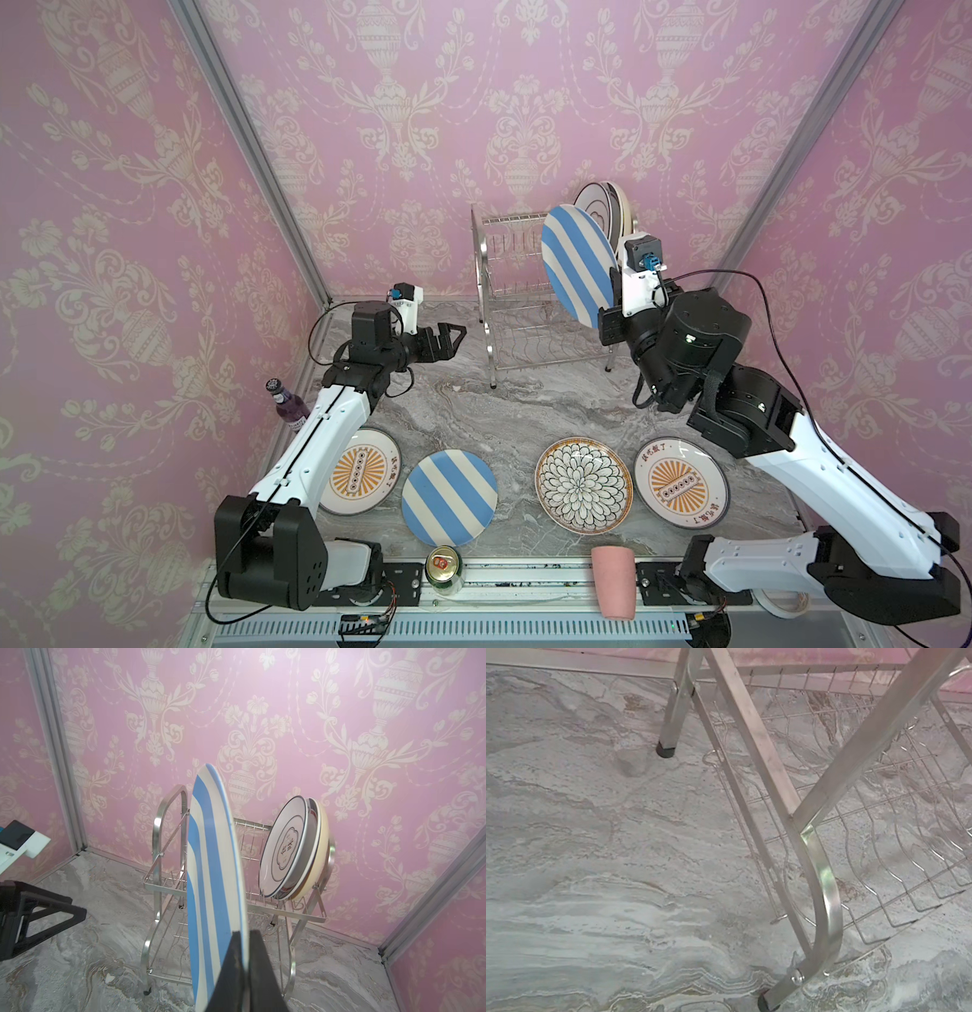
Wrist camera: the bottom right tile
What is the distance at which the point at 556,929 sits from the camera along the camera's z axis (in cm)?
35.2

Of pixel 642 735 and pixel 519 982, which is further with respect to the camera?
pixel 642 735

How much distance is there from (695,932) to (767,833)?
110 mm

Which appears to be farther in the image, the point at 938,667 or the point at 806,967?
the point at 806,967

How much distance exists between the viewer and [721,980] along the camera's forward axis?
362 mm

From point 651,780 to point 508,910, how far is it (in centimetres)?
13.8

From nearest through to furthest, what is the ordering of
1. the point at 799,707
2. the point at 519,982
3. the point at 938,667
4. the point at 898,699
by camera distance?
1. the point at 938,667
2. the point at 898,699
3. the point at 519,982
4. the point at 799,707

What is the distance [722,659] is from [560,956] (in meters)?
0.214

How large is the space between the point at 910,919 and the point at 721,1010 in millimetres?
205

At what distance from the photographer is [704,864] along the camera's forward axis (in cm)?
40.1

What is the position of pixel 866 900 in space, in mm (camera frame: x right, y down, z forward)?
(136, 66, 429)

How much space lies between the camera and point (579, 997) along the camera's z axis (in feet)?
1.102

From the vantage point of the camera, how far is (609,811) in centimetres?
40.0

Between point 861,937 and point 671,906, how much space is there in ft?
0.556

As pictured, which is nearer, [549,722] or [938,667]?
[938,667]

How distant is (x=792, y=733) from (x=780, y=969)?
0.803 feet

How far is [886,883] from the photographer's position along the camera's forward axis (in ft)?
1.456

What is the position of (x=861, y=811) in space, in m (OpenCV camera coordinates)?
(0.148, -0.019, 0.478)

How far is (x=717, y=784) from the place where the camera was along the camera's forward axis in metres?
0.441

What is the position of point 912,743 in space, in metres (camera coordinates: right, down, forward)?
(0.249, -0.111, 0.562)

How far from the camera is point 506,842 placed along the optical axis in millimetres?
370

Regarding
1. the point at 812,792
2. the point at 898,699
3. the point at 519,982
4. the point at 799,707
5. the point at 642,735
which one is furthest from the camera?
the point at 799,707

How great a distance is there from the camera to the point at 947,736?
23.38 inches
